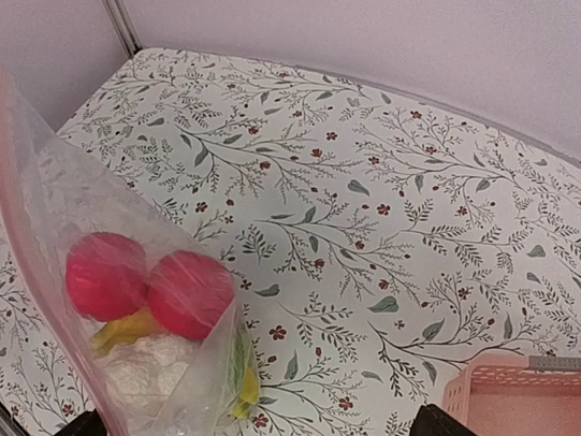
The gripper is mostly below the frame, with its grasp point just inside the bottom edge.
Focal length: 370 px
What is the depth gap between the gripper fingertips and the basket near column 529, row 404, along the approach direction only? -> 12.8cm
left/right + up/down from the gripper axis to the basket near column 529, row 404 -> Right 29.8cm and down 19.2cm
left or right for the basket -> Right
